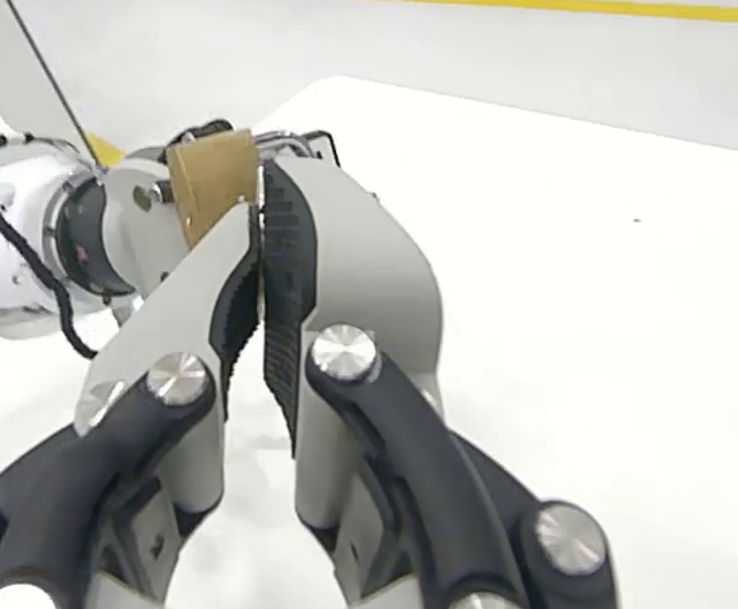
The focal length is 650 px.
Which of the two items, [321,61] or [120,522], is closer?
[120,522]

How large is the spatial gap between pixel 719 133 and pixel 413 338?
1.756 m

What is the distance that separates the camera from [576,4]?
88.57 inches

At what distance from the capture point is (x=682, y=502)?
1.129 feet

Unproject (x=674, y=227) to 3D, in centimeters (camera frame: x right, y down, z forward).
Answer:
(19.7, -5.2, 46.1)

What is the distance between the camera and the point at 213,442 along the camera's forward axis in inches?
3.58

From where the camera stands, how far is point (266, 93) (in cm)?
242.1

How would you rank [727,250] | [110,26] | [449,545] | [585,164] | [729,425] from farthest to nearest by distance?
[110,26]
[585,164]
[727,250]
[729,425]
[449,545]

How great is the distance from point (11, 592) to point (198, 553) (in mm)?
347

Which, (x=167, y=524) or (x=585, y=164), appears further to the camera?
(x=585, y=164)

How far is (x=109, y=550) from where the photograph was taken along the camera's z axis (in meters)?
0.074

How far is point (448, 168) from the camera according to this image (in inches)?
22.24

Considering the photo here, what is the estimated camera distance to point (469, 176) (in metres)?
0.550

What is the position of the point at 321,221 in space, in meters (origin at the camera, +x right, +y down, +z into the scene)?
(-0.007, -0.013, 0.104)

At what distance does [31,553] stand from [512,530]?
0.053 m

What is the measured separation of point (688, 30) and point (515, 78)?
1.577 feet

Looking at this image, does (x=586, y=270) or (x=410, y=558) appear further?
(x=586, y=270)

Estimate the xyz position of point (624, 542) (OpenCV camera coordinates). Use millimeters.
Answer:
(114, 107, 337)

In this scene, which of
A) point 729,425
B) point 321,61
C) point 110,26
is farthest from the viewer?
point 110,26

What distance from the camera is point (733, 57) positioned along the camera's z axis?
1796 mm

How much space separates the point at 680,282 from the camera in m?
0.429

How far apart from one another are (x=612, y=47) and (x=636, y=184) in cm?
172.5

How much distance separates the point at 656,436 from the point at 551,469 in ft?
0.176
